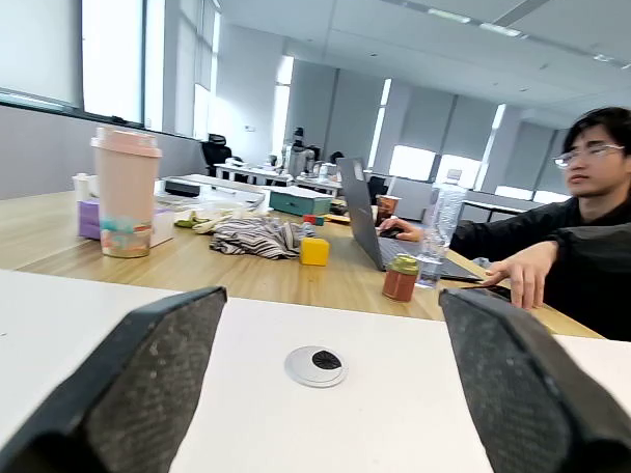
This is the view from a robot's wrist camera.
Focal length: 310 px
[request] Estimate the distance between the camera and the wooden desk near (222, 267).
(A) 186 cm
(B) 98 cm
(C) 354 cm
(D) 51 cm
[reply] D
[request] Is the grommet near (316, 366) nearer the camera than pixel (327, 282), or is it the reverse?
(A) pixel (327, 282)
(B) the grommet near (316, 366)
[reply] B
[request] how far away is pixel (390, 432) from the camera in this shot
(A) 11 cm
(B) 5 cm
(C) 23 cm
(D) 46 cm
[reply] C
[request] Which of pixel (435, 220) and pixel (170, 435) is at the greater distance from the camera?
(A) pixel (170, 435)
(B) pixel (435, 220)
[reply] B
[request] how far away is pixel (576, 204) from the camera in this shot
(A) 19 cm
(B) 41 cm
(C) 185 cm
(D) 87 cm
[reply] D
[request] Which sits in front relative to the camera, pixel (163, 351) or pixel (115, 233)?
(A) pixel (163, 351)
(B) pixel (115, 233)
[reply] A
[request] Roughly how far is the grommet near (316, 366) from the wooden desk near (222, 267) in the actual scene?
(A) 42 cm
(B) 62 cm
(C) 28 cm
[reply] C
